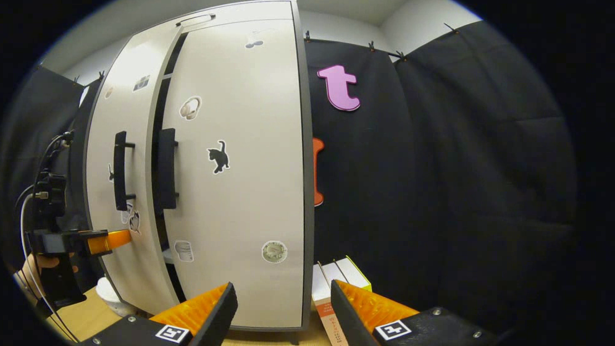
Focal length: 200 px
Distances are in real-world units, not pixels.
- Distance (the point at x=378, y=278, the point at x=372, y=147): 75cm.
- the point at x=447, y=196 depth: 78cm.
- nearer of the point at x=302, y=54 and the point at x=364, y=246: The point at x=302, y=54.
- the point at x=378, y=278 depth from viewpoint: 86cm.
